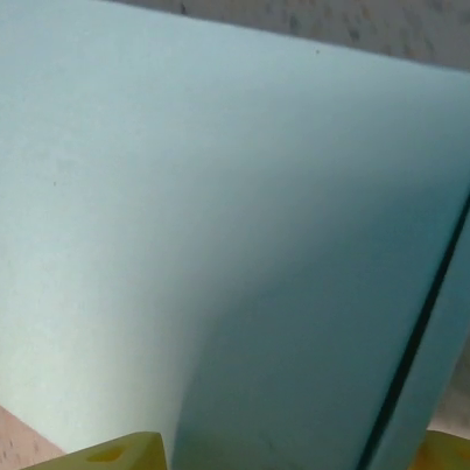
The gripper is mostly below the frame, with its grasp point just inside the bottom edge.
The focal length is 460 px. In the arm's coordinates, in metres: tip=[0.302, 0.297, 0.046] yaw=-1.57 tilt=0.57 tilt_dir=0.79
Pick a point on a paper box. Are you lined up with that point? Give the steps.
Paper box: at (223, 238)
Going straight down, the gripper lands at: (284, 454)
Gap right in the picture ≈ -0.009 m
Gap up in the picture ≈ 0.044 m
Picture right, in the arm's axes = (cos(yaw), sin(yaw)) = (cos(-1.57), sin(-1.57)) = (0.001, -1.000)
Picture up, in the arm's axes = (-sin(yaw), cos(yaw)) = (1.000, 0.001)
Move = gap right * picture right + gap up * picture up = -0.009 * (0.001, -1.000) + 0.044 * (1.000, 0.001) = (0.044, 0.009) m
Target = tip + move = (0.302, 0.297) + (0.044, 0.009) = (0.346, 0.306) m
Length of the move = sqrt(0.044^2 + 0.009^2) = 0.045 m
Lined up (within 0.02 m)? 0.045 >= 0.02, so no
